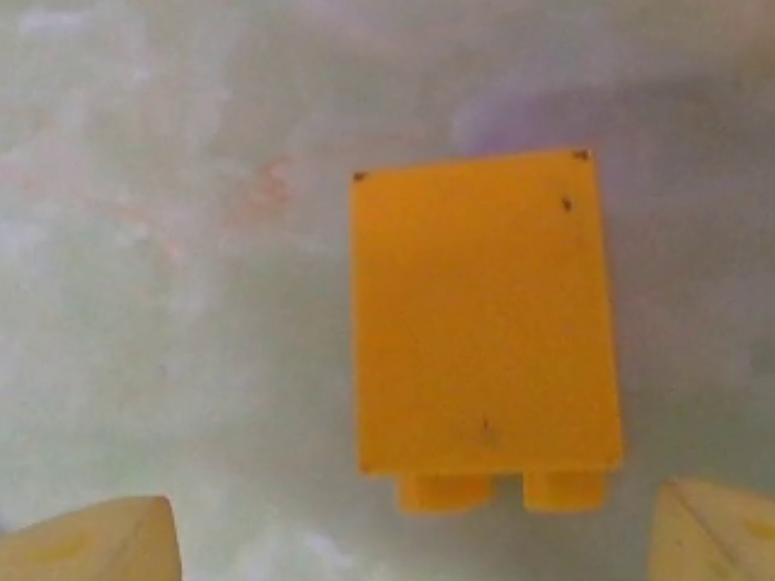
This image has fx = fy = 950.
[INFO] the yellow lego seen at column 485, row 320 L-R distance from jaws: Right: 1 centimeter.
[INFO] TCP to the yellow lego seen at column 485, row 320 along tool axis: 3 centimeters.
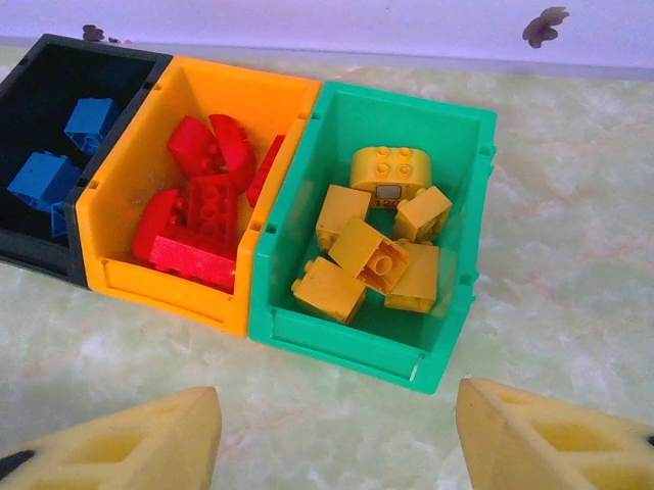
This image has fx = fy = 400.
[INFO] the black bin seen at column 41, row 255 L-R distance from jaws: Left: 21 centimeters.
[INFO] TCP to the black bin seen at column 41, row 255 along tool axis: 18 centimeters.
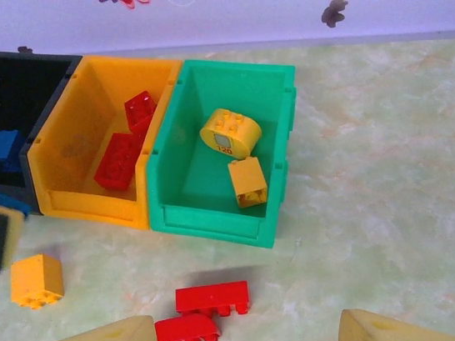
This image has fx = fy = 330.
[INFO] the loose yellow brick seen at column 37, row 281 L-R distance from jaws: Left: 19 centimeters.
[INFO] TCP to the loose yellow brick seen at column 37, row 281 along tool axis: 17 centimeters.
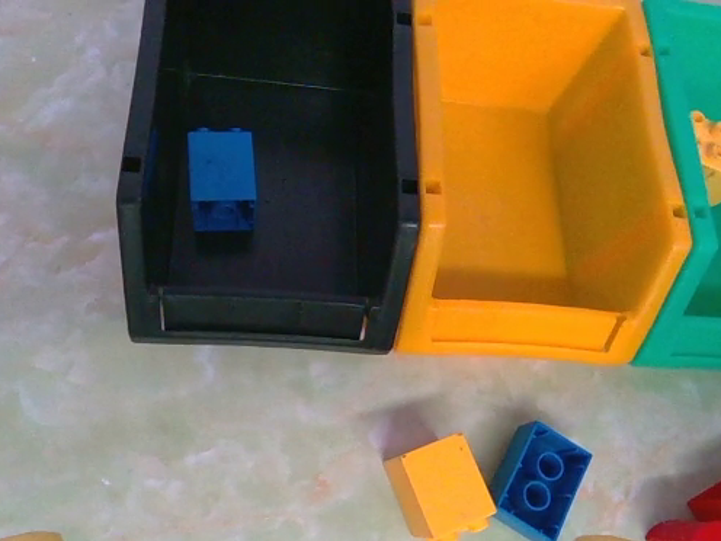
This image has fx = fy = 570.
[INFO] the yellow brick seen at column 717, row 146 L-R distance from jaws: Right: 22 centimeters.
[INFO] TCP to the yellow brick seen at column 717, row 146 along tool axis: 26 centimeters.
